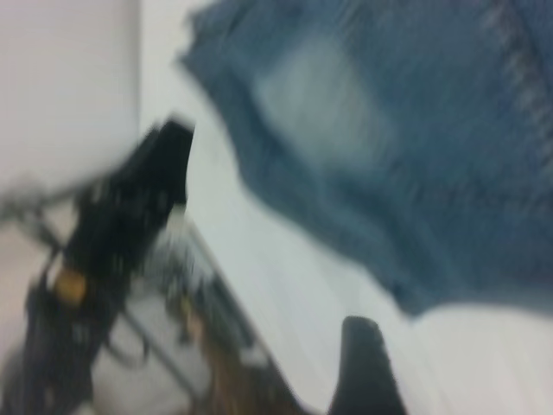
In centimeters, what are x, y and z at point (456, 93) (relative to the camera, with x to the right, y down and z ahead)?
(8.1, -5.2, 23.2)

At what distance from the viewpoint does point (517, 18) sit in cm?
19.6

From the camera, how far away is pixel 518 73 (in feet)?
0.669

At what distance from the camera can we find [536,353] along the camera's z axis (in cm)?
29.6

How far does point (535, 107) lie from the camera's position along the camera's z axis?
206 mm

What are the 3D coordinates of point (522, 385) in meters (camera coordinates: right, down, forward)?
(0.151, 0.105, 0.321)

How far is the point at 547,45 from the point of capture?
0.193 meters

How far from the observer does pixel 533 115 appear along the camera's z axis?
208mm

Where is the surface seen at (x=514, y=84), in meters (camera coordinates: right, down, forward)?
(0.095, -0.050, 0.207)

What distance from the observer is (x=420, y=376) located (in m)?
0.096

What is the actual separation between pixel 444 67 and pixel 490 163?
4.8 centimetres

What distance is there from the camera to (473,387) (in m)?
0.372

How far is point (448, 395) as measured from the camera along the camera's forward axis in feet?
1.349
